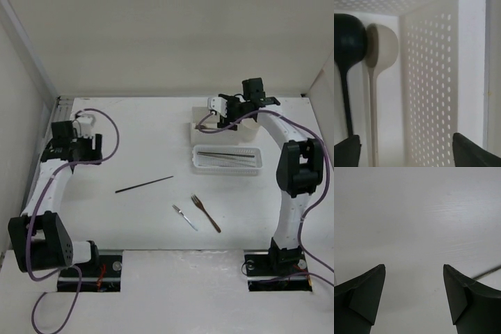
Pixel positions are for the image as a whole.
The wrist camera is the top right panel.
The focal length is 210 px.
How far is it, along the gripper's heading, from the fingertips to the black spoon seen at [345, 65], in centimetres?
approx. 9.0 centimetres
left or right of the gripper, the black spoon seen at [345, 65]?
left
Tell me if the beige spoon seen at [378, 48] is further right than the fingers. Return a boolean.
false
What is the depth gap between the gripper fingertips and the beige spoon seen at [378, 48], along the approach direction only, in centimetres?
approx. 9.9 centimetres
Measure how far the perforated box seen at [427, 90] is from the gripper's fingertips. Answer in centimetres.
approx. 8.4 centimetres
